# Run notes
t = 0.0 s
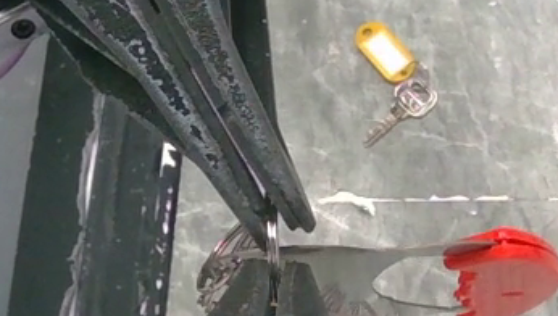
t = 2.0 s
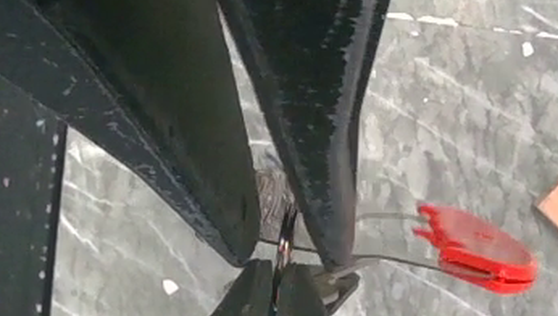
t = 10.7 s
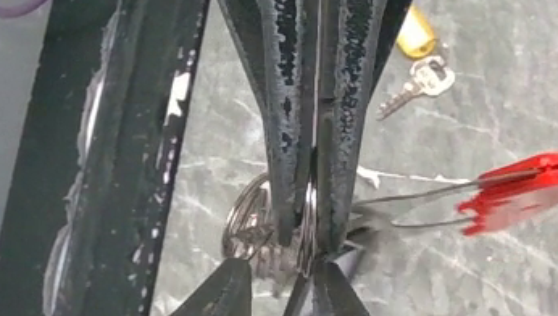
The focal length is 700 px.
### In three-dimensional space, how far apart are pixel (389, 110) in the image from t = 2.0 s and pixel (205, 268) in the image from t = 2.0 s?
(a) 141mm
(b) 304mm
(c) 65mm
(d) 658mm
a

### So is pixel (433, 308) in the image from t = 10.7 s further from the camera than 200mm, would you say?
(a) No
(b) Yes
b

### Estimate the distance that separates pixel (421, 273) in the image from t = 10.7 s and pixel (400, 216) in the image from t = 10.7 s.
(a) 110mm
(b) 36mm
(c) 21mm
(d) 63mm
b

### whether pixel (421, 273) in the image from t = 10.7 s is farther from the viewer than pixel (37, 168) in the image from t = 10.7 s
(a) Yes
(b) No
b

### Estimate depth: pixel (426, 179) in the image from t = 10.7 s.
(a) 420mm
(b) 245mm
a

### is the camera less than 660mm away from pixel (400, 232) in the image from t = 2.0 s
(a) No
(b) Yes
b

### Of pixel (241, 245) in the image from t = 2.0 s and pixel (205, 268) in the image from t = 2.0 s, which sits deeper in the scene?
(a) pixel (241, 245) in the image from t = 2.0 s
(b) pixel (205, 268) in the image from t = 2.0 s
b

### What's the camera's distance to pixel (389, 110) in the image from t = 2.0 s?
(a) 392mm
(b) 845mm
a

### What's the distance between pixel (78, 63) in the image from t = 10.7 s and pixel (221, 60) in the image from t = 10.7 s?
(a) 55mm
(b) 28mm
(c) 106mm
c

